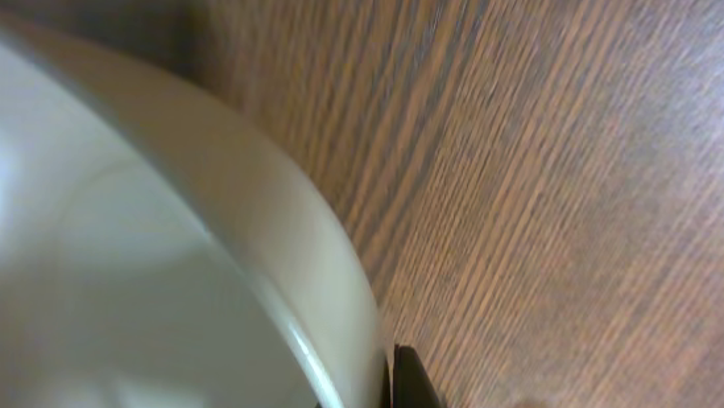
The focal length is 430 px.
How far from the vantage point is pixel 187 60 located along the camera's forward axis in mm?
140

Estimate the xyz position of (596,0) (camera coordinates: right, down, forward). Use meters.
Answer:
(0.061, -0.052, 0.110)

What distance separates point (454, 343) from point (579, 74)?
3.70 inches

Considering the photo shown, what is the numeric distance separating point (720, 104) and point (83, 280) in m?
0.19

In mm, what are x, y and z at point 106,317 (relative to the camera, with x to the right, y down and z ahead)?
(-83, 37, 137)

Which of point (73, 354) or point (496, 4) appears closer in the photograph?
point (496, 4)

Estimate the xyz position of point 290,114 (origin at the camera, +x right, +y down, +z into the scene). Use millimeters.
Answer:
(-23, -28, 137)

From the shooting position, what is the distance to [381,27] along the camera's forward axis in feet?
0.41

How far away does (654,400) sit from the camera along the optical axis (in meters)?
0.14

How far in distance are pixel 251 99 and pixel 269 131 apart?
1.1 centimetres

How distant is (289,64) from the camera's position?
133 millimetres

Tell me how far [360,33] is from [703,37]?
0.292ft

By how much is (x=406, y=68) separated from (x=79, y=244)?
112 mm

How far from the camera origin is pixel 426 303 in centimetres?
14.6

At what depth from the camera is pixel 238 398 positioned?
0.427 feet

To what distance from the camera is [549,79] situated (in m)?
0.12

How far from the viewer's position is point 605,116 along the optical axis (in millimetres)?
117

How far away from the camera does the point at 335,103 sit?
13.3 centimetres

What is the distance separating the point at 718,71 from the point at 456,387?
0.12 meters
